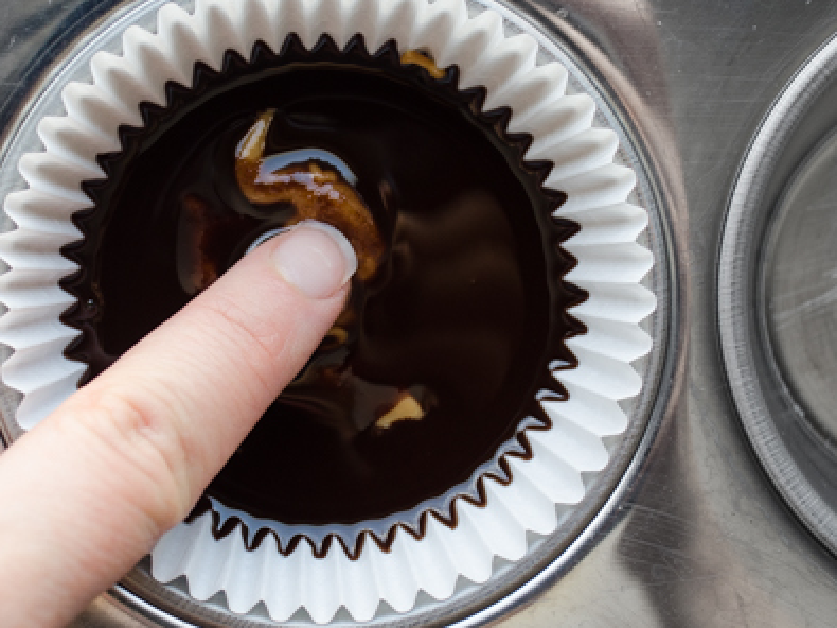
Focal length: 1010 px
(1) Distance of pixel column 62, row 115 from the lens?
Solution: 9.9 cm, roughly.
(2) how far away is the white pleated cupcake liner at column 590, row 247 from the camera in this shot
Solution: It's roughly 10.5 cm from the lens.
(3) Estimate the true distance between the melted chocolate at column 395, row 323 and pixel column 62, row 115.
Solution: About 4.2 cm, straight-line.
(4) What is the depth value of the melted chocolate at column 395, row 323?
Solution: 11.3 cm from the camera.
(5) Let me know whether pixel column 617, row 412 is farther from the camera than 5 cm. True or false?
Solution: True.
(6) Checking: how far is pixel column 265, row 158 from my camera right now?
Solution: 11.1 cm or so.
